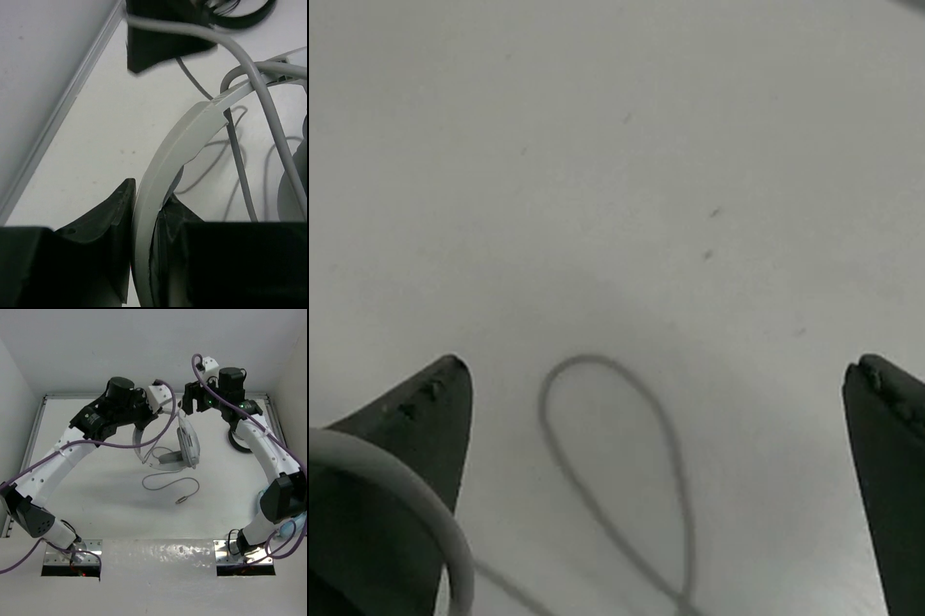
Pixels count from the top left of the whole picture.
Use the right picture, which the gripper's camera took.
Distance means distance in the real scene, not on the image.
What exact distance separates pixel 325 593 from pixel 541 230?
1.293ft

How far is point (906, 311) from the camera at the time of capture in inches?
16.33

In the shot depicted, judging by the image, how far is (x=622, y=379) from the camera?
0.440 m

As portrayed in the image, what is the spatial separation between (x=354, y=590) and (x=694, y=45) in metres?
0.446

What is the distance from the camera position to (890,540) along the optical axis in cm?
12.0

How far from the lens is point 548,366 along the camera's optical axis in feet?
1.480

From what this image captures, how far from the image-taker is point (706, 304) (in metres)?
0.440

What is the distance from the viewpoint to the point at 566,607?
0.417 m

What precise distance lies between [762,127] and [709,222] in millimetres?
69

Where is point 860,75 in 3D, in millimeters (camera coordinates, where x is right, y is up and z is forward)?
(150, 144, 455)

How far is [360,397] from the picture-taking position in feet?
1.547

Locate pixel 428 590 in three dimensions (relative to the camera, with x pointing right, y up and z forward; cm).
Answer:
(-2.9, -4.3, 12.3)

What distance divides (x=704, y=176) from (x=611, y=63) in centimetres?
10.4

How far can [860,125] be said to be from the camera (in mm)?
447

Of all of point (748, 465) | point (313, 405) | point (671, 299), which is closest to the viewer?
point (748, 465)

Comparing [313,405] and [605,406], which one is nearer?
[605,406]

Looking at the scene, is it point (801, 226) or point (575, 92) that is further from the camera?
point (575, 92)
